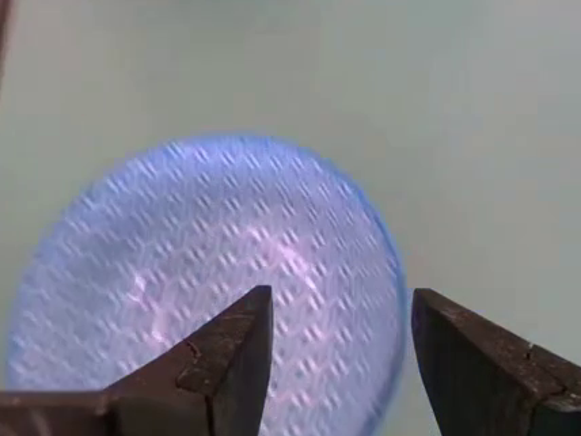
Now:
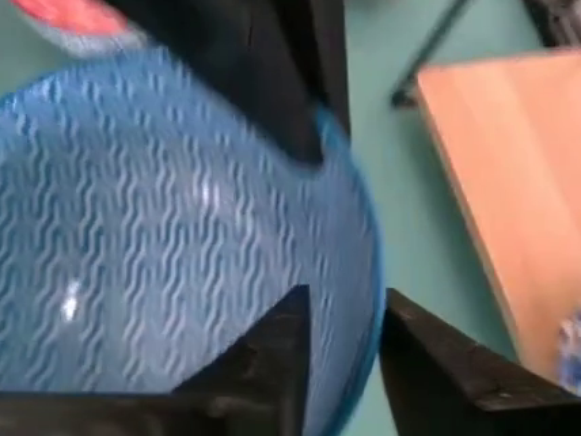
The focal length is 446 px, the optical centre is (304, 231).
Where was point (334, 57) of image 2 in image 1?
moved
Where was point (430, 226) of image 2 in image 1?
out of view
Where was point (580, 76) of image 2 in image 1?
out of view
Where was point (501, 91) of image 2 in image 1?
out of view
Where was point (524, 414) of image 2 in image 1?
on the gripper
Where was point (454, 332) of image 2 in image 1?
on the gripper
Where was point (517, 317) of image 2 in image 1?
out of view
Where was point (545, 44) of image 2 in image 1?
out of view
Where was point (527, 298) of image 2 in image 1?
out of view
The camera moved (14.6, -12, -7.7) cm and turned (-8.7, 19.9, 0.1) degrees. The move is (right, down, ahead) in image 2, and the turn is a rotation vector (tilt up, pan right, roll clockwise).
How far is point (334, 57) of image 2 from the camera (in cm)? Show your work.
In image 1: it moved, so can't triangulate
Estimated depth ≈ 11.0 cm
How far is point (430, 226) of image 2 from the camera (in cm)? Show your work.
In image 1: out of view, so can't triangulate
Estimated depth ≈ 36.7 cm
